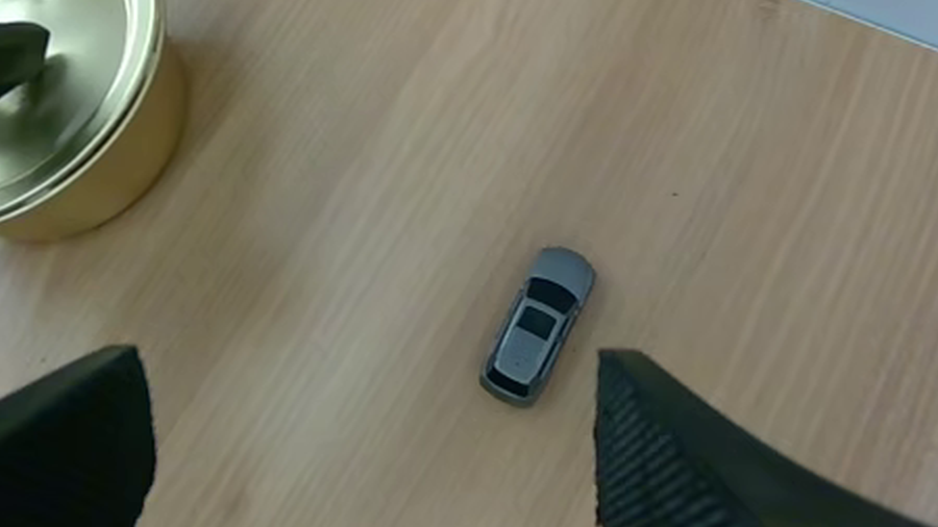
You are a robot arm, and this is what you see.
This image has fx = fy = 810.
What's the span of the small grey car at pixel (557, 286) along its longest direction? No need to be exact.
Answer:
7cm.
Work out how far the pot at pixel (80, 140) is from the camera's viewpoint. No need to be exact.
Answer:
33cm.
